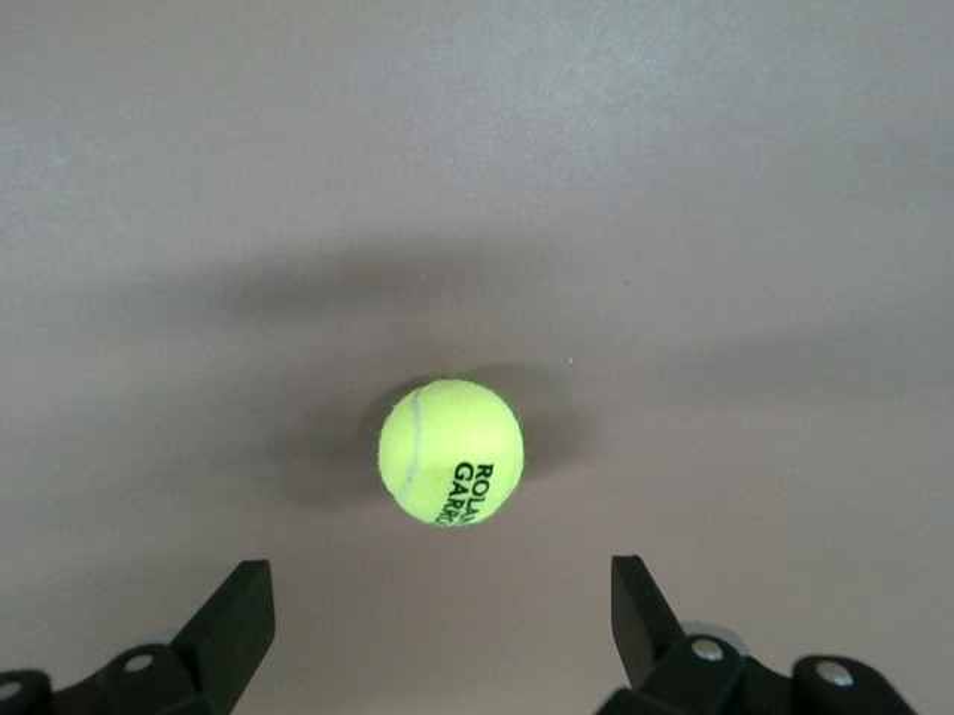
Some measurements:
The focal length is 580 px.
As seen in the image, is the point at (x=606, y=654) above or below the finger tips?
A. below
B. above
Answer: A
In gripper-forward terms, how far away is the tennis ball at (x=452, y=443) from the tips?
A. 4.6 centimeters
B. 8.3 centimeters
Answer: B
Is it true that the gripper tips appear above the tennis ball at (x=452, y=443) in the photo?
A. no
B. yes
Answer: A
